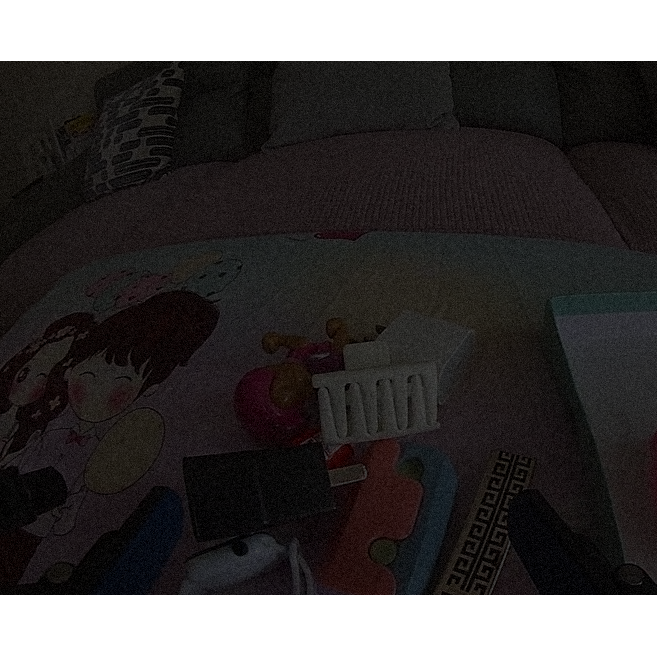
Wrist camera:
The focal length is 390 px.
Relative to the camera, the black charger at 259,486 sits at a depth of 12.2 cm.
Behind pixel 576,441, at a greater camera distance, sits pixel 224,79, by 80.0 cm.
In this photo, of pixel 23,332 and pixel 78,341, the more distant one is pixel 23,332.
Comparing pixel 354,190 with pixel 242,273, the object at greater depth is pixel 354,190.
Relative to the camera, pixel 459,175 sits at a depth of 45.6 cm.
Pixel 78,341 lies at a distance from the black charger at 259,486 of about 29.2 cm.
